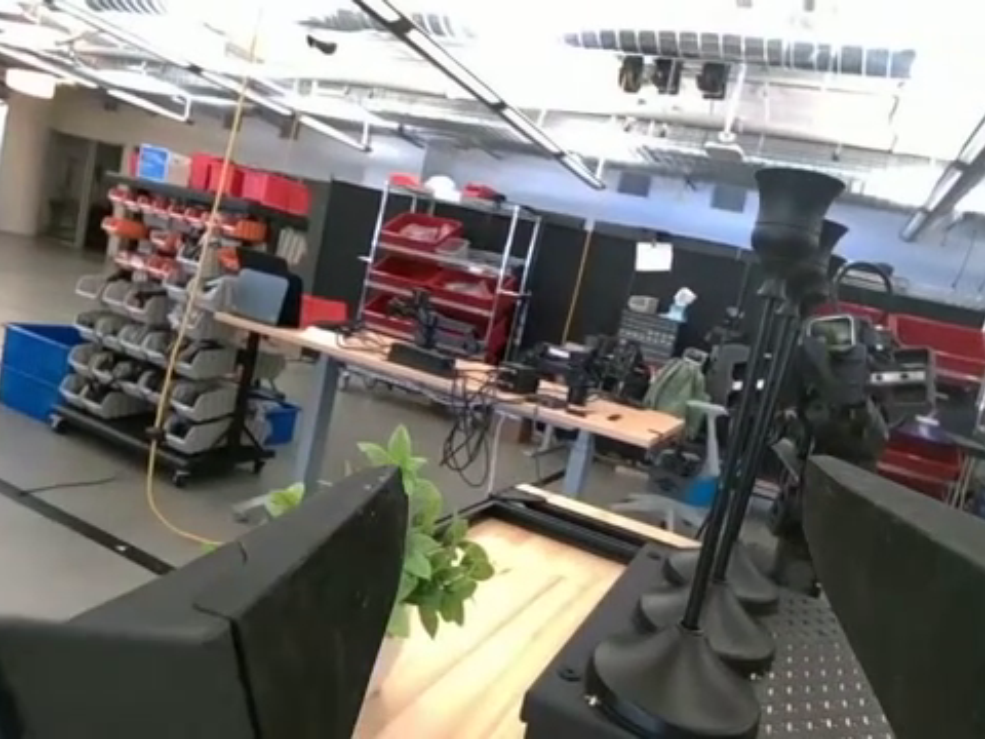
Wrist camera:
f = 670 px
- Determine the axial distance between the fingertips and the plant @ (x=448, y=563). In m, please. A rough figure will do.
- The plant @ (x=448, y=563): 0.24 metres.
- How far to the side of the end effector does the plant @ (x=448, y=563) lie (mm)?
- Just about 73 millimetres to the left.
